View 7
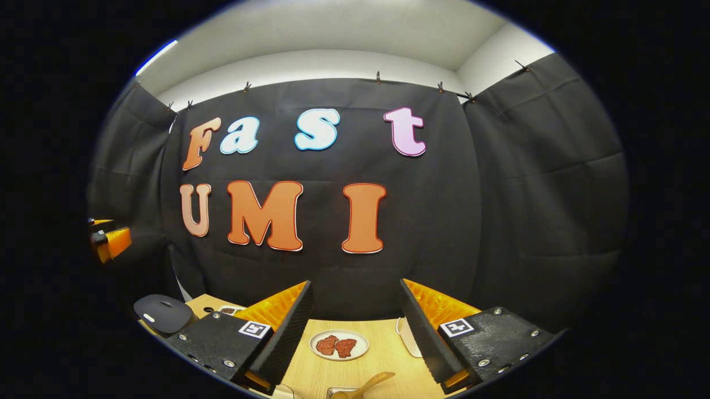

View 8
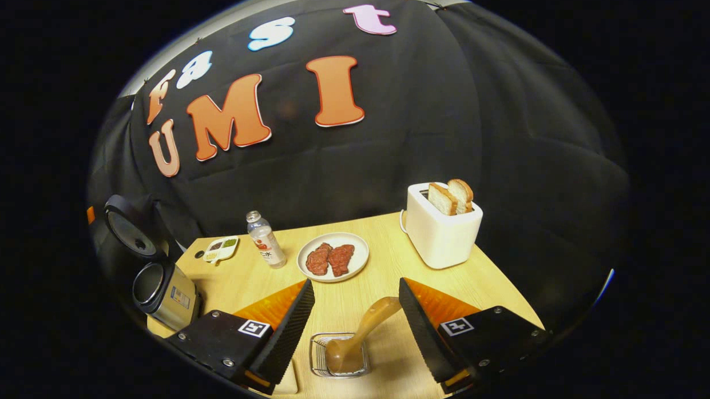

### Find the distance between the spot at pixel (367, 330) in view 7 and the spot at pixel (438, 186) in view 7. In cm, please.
79.2 cm

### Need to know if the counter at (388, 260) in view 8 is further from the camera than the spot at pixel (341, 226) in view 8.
no

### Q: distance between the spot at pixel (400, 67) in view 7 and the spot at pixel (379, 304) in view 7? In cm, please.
179.5 cm

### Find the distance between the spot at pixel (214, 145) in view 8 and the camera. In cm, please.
53.0 cm

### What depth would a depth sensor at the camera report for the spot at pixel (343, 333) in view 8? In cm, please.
26.2 cm

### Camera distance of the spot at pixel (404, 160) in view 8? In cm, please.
66.0 cm

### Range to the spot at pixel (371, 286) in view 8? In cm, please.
37.7 cm

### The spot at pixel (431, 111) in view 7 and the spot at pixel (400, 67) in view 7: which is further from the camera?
the spot at pixel (400, 67) in view 7

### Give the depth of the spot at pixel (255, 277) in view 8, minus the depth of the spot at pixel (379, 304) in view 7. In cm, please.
-27.0 cm

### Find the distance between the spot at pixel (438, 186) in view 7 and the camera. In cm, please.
80.0 cm

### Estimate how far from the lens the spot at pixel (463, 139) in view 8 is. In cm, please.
62.9 cm

